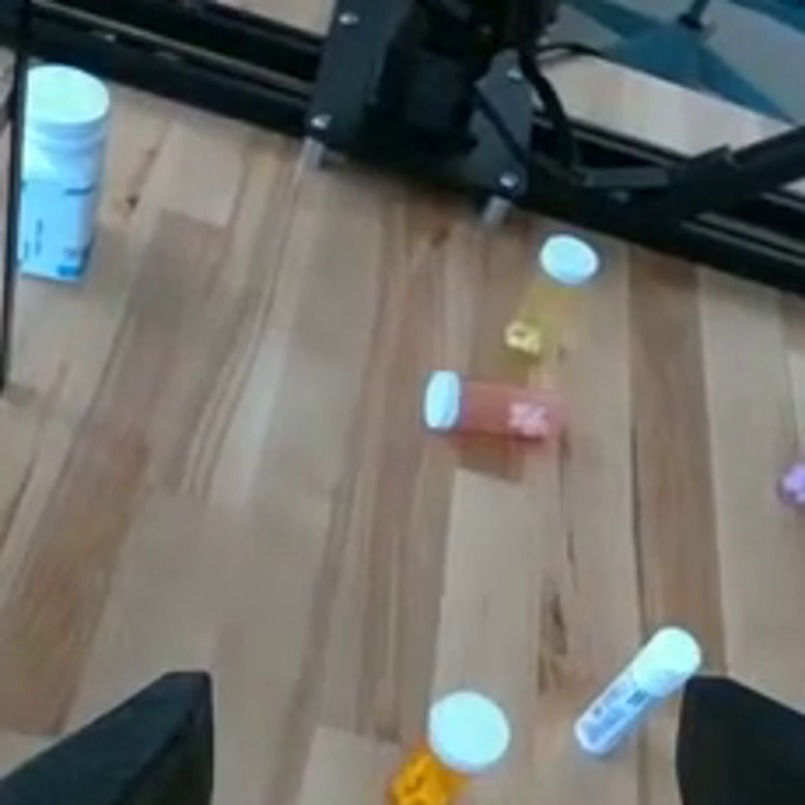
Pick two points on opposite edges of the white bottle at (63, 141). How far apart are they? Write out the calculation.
Real span ≈ 9.1 cm
Endpoints: (58, 278), (66, 68)
Span in pixels = √((66 − 58)² + (278 − 68)²) = 210 px
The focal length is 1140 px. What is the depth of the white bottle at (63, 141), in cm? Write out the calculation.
Depth = focal length × real span / span in pixels = 1140 × 9.1 / 210 = 49.4 cm
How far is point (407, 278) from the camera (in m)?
0.59
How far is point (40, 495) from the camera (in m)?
0.46
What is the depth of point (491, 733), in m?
0.38
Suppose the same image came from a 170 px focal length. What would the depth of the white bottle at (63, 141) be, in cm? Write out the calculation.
Depth = focal length × real span / span in pixels = 170 × 9.1 / 210 = 7.4 cm
